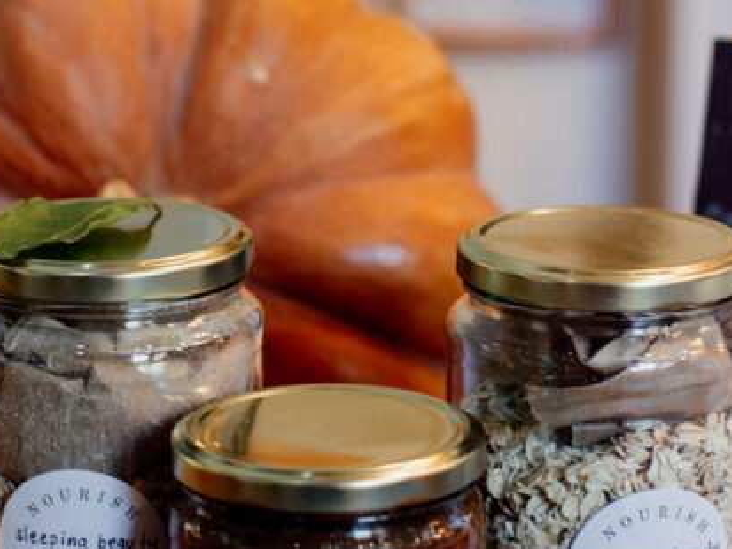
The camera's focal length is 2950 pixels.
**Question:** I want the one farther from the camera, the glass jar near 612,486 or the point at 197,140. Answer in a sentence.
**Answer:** It's the point at 197,140.

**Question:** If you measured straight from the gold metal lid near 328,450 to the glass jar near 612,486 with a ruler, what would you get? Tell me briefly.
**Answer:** Roughly 9.2 centimeters in a straight line.

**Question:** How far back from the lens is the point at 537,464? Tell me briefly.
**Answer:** 85.7 centimeters, roughly.

